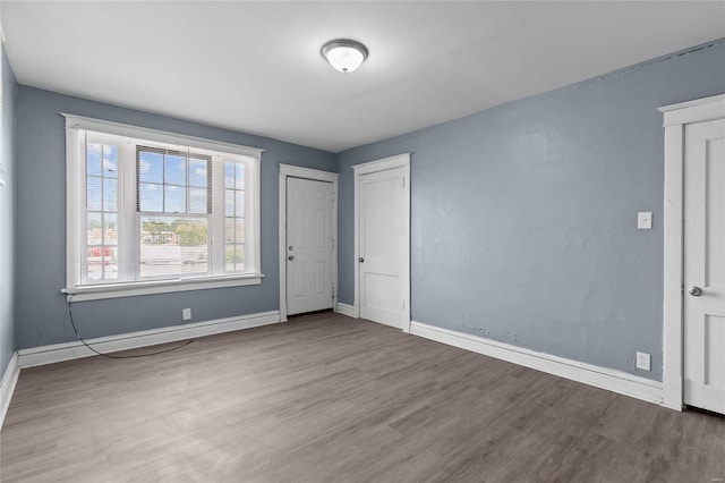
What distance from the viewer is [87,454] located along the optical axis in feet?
6.43

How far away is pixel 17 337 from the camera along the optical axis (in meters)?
3.17

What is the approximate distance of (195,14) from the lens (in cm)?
214

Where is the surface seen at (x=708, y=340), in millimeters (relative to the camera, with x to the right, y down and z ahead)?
(2440, 699, 2430)

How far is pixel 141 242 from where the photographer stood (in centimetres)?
389

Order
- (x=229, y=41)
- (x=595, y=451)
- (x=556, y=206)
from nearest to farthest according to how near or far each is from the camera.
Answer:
(x=595, y=451) → (x=229, y=41) → (x=556, y=206)

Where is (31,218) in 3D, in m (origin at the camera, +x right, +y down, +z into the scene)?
(-3.10, -0.22, 3.22)

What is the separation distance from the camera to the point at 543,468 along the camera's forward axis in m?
1.86

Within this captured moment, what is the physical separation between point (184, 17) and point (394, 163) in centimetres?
298

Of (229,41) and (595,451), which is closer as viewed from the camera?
(595,451)

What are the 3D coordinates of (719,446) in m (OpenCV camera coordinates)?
(2.13, 1.22, 2.05)

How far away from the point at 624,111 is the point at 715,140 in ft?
2.03

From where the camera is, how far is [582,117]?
3.03m

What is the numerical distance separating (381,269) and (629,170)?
303 centimetres

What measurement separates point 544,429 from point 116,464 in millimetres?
2546

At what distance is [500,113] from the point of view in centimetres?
363

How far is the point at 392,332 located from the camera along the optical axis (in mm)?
4480

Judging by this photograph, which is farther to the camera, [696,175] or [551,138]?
[551,138]

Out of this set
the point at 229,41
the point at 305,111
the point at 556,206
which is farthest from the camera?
the point at 305,111

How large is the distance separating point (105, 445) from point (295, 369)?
58.5 inches

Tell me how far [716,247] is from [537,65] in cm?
184

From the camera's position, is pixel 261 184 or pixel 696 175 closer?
pixel 696 175

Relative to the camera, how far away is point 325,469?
1.84 metres
